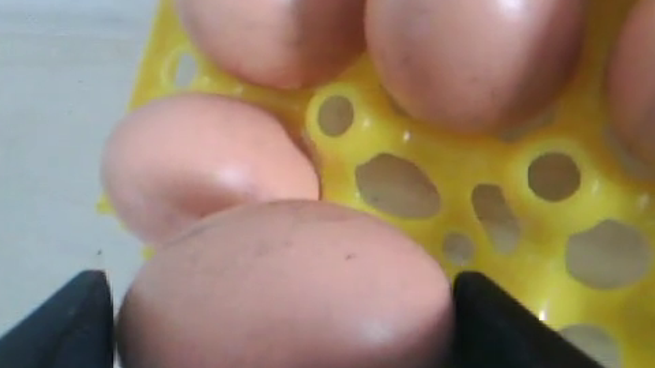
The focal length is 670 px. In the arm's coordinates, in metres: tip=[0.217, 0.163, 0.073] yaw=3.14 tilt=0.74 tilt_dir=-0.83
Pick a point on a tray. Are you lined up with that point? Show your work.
Tray: pixel (466, 183)
Where the gripper would land if lowered straight down: (282, 318)
Gap right in the image ≈ 0.024 m
Gap up in the image ≈ 0.026 m
Image right, in the arm's axes = (cos(yaw), sin(yaw)) = (cos(3.14), sin(3.14)) = (-1.000, 0.002)
Image up, in the arm's axes = (-sin(yaw), cos(yaw)) = (-0.002, -1.000)
Move = gap right · image right + gap up · image up = 0.024 · (-1.000, 0.002) + 0.026 · (-0.002, -1.000) = (-0.024, -0.026) m
New position = tip + move = (0.217, 0.163) + (-0.024, -0.026) = (0.193, 0.137) m
Distance to move = √((-0.024)² + (-0.026)²) = 0.035 m
Lined up (within 0.02 m)? 0.035 ≥ 0.02, so no
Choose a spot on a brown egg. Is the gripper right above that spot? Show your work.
Brown egg: pixel (285, 305)
Where the gripper would land if lowered straight down: (282, 318)
Gap right in the image ≈ 0.013 m
Gap up in the image ≈ 0.004 m
Image right, in the arm's axes = (cos(yaw), sin(yaw)) = (cos(3.14), sin(3.14)) = (-1.000, 0.002)
Image up, in the arm's axes = (-sin(yaw), cos(yaw)) = (-0.002, -1.000)
Move = gap right · image right + gap up · image up = 0.013 · (-1.000, 0.002) + 0.004 · (-0.002, -1.000) = (-0.013, -0.004) m
New position = tip + move = (0.217, 0.163) + (-0.013, -0.004) = (0.204, 0.159) m
Distance to move = √((-0.013)² + (-0.004)²) = 0.014 m
Lined up (within 0.02 m)? 0.014 < 0.02, so yes
